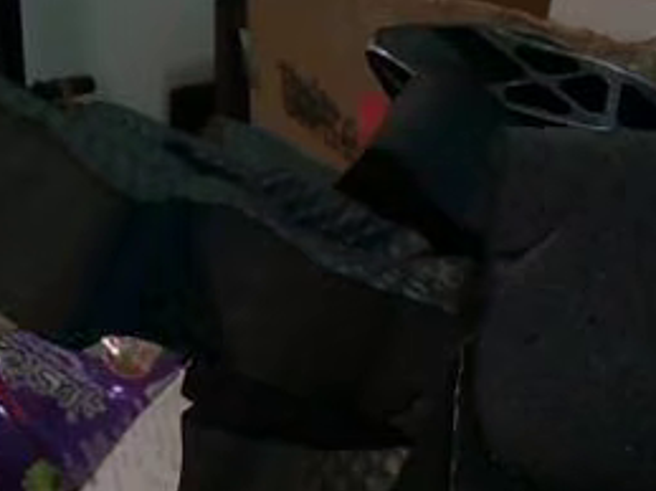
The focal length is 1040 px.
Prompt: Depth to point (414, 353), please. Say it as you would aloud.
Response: eleven centimetres

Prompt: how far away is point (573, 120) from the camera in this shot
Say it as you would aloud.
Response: fifteen centimetres

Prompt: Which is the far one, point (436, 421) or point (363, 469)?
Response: point (363, 469)

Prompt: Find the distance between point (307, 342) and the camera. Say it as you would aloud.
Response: eleven centimetres

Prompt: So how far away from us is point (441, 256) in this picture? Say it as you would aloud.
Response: eleven centimetres

